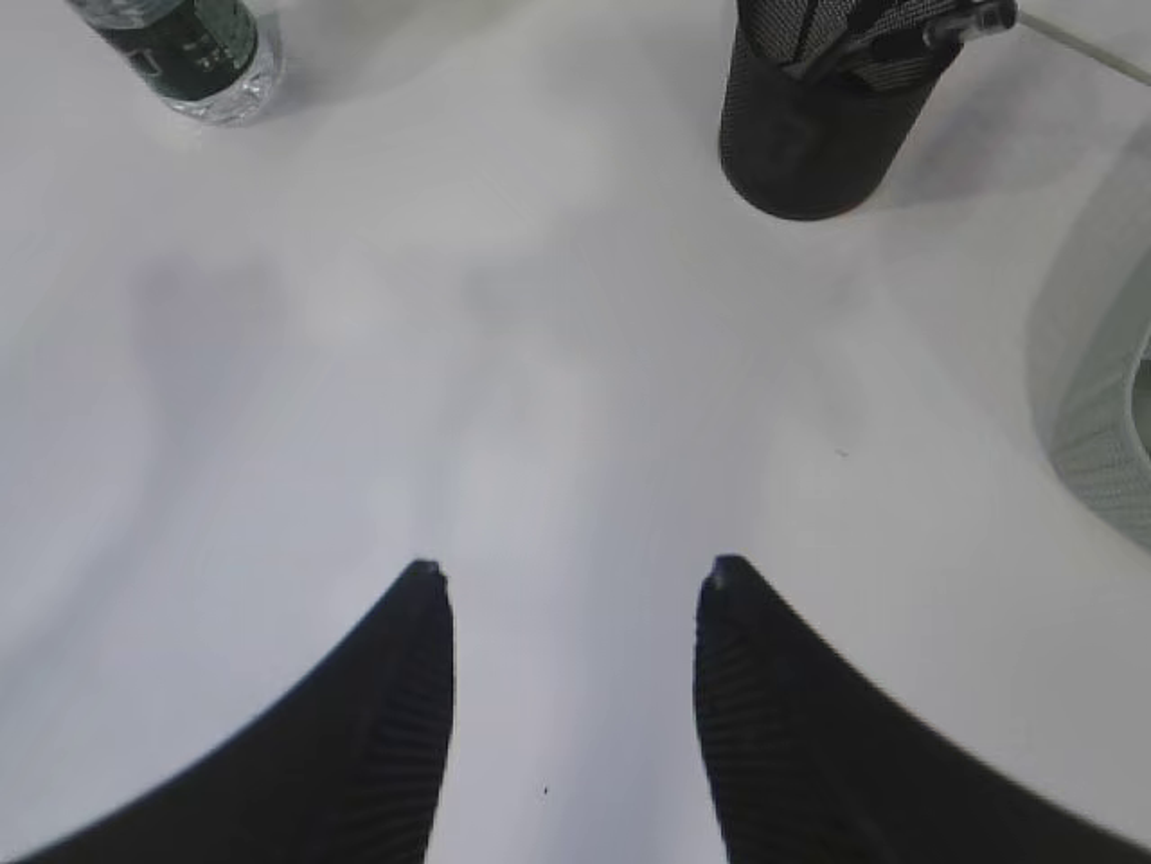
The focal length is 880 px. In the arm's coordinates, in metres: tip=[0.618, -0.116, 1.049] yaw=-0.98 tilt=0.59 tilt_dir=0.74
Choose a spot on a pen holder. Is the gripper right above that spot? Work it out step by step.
Pen holder: at (804, 152)
Where the gripper would land: (618, 550)
Error right in the picture: about 0.077 m
Error up in the picture: about 0.156 m
Picture right, in the arm's axes = (cos(yaw), sin(yaw)) = (cos(-0.98), sin(-0.98)) = (0.557, -0.830)
Picture up, in the arm's axes = (-sin(yaw), cos(yaw)) = (0.830, 0.557)
Move = error right * picture right + error up * picture up = 0.077 * (0.557, -0.830) + 0.156 * (0.830, 0.557) = (0.172, 0.023) m
Target = tip + move = (0.618, -0.116) + (0.172, 0.023) = (0.790, -0.093) m
Length of the move = sqrt(0.172^2 + 0.023^2) = 0.174 m
Lined up (within 0.02 m)? 0.174 >= 0.02, so no
